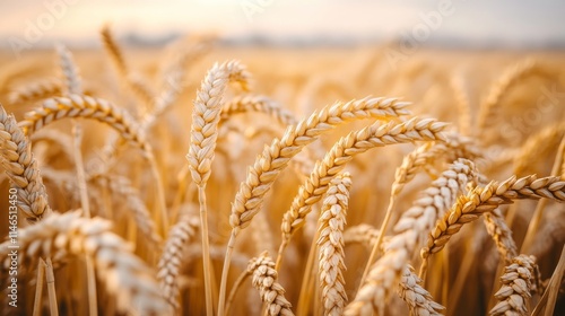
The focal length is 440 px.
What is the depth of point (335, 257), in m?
0.20
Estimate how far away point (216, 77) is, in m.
0.22
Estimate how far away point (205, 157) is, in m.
0.21
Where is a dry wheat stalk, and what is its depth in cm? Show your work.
Pixel: (289, 150)
Endpoints: (219, 297), (391, 98)
Size in pixels = sqrt((391 - 219)^2 + (297 - 98)^2) = 263 px
Physical size: about 12.5 cm
Depth = focal length * physical size / size in pixels = 440 * 12.5 / 263 = 20.9 cm
